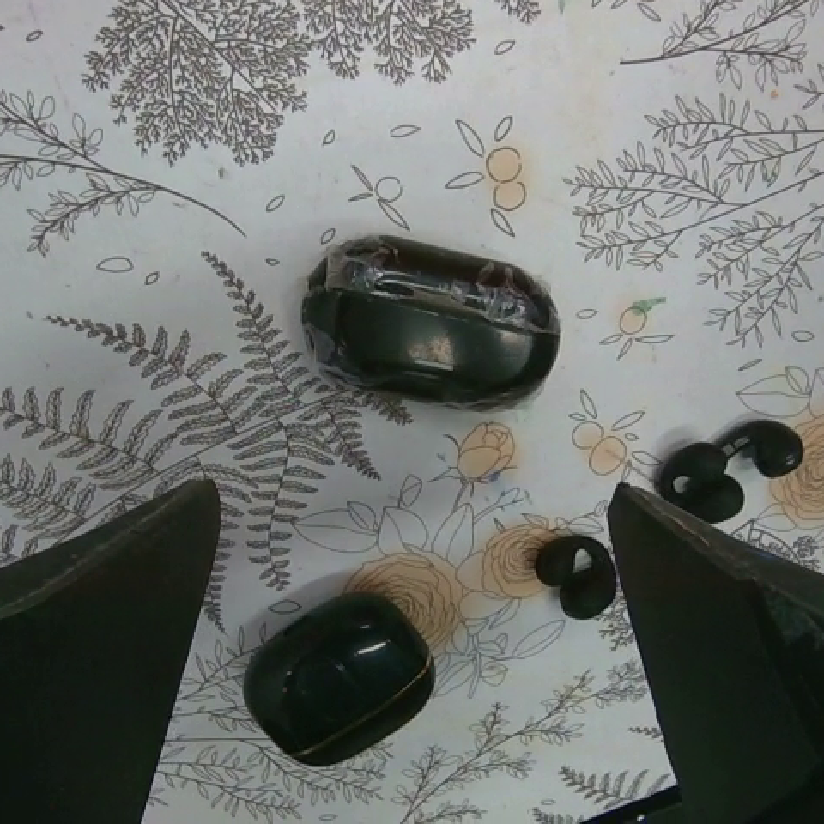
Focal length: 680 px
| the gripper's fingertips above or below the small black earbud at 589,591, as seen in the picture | Above |
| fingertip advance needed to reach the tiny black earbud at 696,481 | 4 cm |
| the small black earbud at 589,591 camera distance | 21 cm |
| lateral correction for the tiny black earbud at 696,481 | Right |
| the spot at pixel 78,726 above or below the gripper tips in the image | Below |
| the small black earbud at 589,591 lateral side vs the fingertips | Right |
